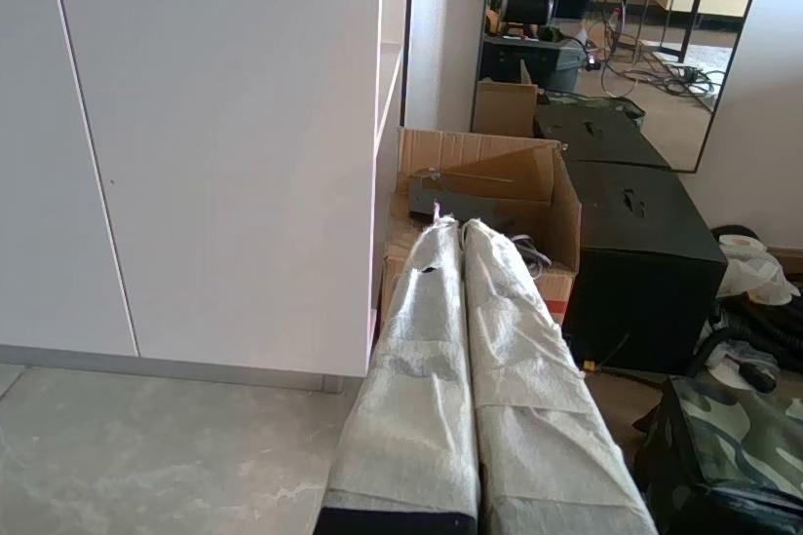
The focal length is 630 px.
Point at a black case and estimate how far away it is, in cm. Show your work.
Pixel: (652, 256)
Opposite edges: (581, 266), (725, 269)
Span in pixels = √((725 - 581)² + (269 - 266)²) = 144 px
Physical span ≈ 23.7 cm
Distance from the camera = focal length · physical span / span in pixels = 630 · 23.7 / 144 = 103.7 cm
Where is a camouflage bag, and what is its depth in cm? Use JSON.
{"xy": [794, 500], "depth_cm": 75.2}
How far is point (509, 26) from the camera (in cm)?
125.3
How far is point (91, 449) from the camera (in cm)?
95.8
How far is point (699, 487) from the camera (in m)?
0.764
